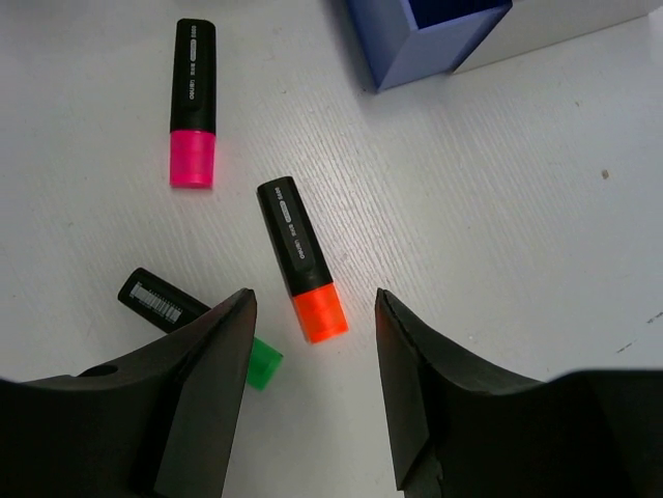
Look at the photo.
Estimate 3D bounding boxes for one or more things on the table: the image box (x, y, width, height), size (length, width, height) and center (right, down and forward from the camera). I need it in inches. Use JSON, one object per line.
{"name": "pink black highlighter", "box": [170, 19, 47, 170], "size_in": [4.2, 1.0, 0.6], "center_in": [-3.3, -3.5, 10.0]}
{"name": "orange black highlighter", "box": [258, 176, 90, 167], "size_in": [4.1, 1.1, 0.6], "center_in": [-0.8, 0.3, 10.2]}

